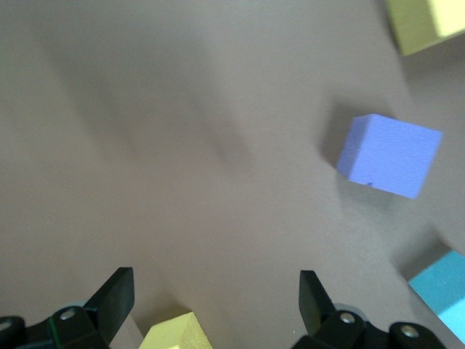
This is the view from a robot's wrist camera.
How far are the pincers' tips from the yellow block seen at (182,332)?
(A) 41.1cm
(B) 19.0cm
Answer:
B
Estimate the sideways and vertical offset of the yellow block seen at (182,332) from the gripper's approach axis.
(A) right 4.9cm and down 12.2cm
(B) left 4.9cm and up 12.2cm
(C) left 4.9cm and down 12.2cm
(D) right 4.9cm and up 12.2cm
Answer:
C
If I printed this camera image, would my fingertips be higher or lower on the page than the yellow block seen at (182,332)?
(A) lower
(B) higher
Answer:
B
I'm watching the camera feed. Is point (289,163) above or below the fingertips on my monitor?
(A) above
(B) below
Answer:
A
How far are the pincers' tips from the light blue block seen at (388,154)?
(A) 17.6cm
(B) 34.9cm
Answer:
A
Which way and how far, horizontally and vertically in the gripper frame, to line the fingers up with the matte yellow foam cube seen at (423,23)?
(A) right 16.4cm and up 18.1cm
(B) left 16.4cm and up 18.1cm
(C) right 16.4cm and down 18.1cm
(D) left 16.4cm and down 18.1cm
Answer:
A
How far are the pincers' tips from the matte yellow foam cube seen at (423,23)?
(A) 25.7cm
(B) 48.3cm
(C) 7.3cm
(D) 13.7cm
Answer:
A
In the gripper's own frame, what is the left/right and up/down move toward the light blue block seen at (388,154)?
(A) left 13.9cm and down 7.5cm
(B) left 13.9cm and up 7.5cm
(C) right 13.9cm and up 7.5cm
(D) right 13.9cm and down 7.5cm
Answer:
C
